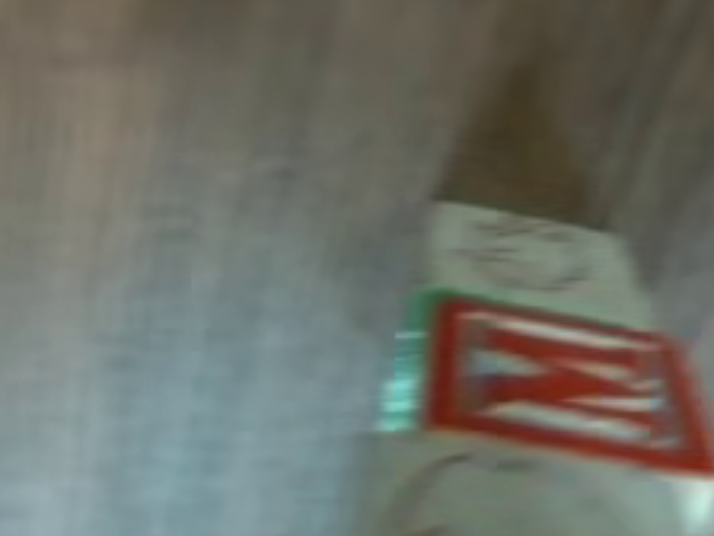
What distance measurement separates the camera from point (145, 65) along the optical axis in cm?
15.0

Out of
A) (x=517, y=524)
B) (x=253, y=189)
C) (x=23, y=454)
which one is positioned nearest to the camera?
(x=517, y=524)

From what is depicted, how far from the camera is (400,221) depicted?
6.09 inches

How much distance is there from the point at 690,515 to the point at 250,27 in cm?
8.8

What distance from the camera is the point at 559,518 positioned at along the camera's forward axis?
0.293 ft

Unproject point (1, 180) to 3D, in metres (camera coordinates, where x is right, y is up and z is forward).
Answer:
(-0.054, 0.013, 0.160)

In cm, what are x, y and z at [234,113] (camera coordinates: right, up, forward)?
(-1.8, 2.2, 15.1)

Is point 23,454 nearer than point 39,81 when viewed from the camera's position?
No

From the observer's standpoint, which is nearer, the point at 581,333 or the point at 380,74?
the point at 581,333

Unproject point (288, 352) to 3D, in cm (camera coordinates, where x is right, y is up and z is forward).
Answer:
(-1.1, -1.4, 16.6)

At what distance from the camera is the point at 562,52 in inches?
5.59

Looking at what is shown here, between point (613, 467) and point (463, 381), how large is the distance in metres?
0.018

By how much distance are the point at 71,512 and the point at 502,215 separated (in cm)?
9.4

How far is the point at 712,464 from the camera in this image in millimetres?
102

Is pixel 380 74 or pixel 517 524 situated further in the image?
pixel 380 74

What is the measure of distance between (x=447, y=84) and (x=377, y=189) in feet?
0.062

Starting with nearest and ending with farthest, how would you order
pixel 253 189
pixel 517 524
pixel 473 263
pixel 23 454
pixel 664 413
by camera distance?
pixel 517 524 < pixel 664 413 < pixel 473 263 < pixel 253 189 < pixel 23 454

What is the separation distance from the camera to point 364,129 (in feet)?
0.491

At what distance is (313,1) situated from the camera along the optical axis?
0.143 metres

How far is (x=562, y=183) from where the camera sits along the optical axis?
149mm

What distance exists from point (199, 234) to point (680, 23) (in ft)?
0.249

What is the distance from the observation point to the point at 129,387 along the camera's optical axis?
0.172 metres

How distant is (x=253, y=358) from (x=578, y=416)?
0.243 ft
